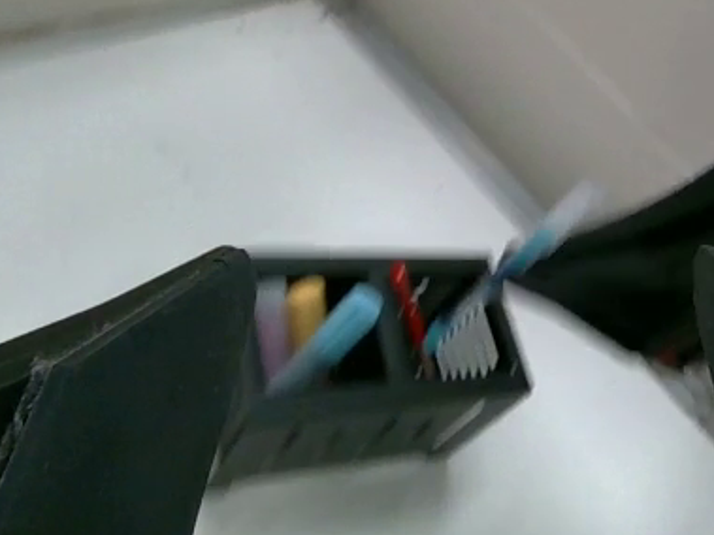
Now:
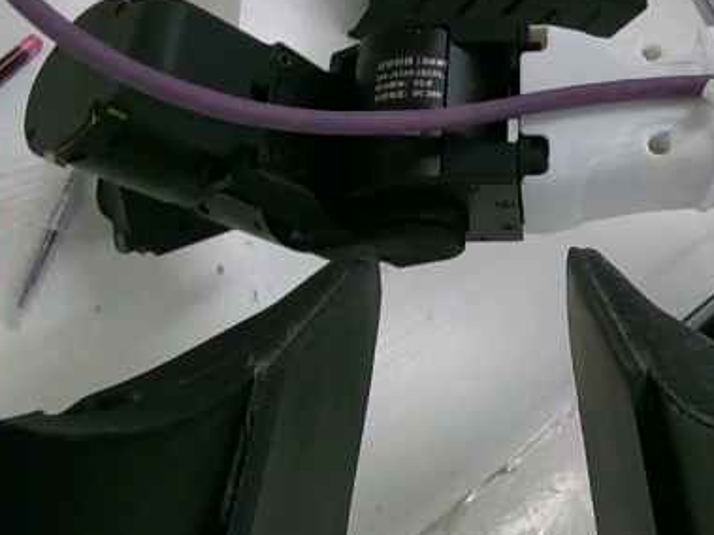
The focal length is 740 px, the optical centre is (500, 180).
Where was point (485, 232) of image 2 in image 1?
moved
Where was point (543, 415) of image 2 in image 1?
out of view
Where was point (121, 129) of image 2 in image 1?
moved
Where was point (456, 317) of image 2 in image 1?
out of view
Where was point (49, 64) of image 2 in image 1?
out of view
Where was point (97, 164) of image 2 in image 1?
moved
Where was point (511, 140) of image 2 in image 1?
out of view
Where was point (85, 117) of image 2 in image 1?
moved
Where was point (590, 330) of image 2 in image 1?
on the gripper
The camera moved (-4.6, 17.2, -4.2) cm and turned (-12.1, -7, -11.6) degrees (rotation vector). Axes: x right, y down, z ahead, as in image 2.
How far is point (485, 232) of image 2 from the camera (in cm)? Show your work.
Same point in image 1: it moved, so can't triangulate
Depth: about 27.0 cm
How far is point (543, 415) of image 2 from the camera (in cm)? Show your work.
Same point in image 1: out of view, so can't triangulate
Depth: about 53.5 cm
